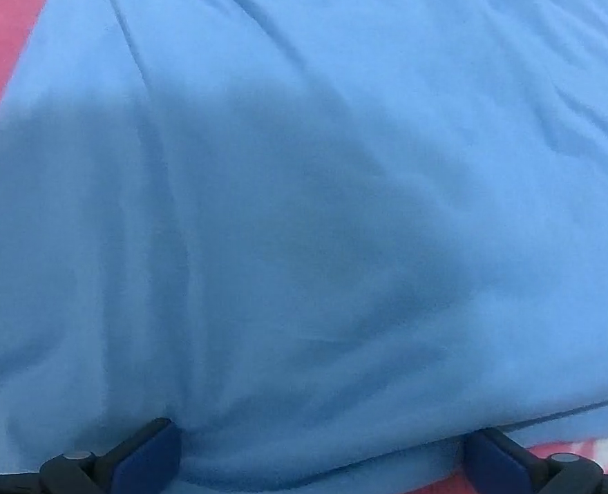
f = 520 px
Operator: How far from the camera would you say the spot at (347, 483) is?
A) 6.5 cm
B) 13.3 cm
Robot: B
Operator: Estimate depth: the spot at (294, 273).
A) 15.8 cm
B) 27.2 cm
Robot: A
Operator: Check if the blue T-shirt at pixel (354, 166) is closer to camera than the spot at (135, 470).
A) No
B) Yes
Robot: A
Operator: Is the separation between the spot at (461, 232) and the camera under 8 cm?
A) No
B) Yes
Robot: A
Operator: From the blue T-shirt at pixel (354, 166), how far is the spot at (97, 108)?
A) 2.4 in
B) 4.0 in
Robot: B
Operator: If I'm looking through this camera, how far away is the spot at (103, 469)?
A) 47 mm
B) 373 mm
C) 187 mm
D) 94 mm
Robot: D
